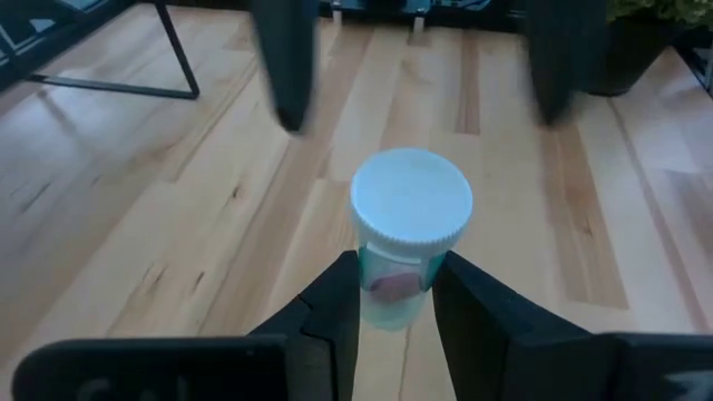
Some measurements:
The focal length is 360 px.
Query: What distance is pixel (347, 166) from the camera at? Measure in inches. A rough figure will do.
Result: The depth is 12 in.
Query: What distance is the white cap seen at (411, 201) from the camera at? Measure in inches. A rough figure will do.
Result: The depth is 3 in.
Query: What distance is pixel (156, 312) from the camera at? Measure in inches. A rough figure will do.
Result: The depth is 9 in.
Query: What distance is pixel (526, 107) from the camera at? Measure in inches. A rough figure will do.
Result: The depth is 14 in.
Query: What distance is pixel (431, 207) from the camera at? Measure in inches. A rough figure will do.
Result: The depth is 3 in.
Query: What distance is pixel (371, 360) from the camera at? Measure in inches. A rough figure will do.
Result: The depth is 8 in.
